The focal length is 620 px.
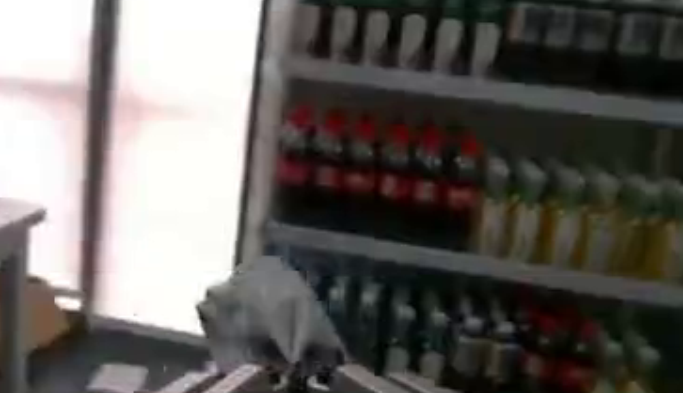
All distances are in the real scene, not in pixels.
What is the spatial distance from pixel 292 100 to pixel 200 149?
0.471m

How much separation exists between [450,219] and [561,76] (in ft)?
1.215

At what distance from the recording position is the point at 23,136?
200.7 centimetres

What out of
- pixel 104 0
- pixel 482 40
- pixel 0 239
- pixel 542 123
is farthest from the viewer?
pixel 104 0

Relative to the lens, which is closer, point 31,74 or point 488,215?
point 488,215

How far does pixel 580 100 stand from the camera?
1.297 metres

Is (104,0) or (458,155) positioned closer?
(458,155)

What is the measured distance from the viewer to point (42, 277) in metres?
2.090

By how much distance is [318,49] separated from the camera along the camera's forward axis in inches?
52.71

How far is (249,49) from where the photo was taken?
6.264 feet

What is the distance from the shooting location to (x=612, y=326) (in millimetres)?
1512

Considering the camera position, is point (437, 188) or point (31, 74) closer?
point (437, 188)

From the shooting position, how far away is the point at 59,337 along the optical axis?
6.599ft

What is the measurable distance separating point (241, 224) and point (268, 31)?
0.386m

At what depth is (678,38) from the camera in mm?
1318

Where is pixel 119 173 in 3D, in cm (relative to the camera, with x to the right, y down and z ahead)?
(-74.2, -7.6, 199.7)

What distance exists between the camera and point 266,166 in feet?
4.402

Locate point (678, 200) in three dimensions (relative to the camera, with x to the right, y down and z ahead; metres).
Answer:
(0.666, 0.008, 1.342)

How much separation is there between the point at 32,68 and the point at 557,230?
1673mm

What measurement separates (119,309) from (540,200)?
1.434 metres

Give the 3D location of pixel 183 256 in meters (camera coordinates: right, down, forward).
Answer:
(-0.533, 0.202, 2.034)

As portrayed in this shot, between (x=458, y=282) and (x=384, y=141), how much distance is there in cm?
43.4

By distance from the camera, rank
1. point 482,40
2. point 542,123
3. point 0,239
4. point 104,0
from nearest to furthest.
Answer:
point 0,239 < point 482,40 < point 542,123 < point 104,0
